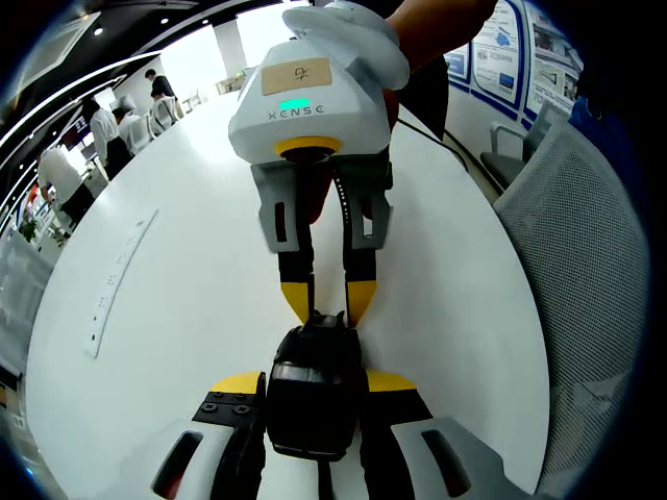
Taking depth into account, what's the distance between pixel (198, 113) and pixel (341, 268)? I need it in centimetres. A rough figure will do.
137
Taking depth into account, what's the distance between pixel (276, 119) and pixel (480, 201)? I need it in centimetres. A rough figure will do.
32
Taking depth into account, what's the distance between pixel (253, 384) and pixel (270, 364)? I need it in centimetres. A rough figure will do.
9
I need to know which of pixel (341, 268) and pixel (276, 119) is farther from the camera.
pixel (341, 268)
Is pixel (198, 113) at less than 200 cm from the camera?
Yes
Camera distance of pixel (480, 201)? I need it in centimetres. A rough figure will do.
25
